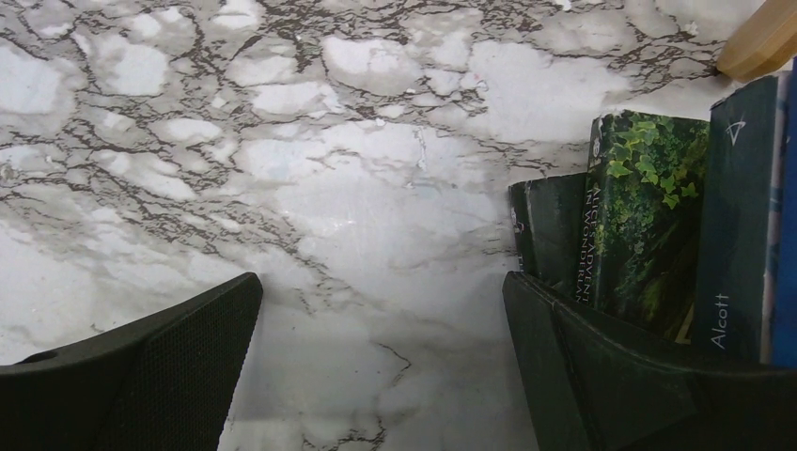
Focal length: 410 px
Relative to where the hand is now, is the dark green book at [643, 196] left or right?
Looks like right.
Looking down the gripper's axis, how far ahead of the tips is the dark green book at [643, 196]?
About 0.9 centimetres along the axis.
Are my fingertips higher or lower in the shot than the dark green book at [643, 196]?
The fingertips are lower in the shot.
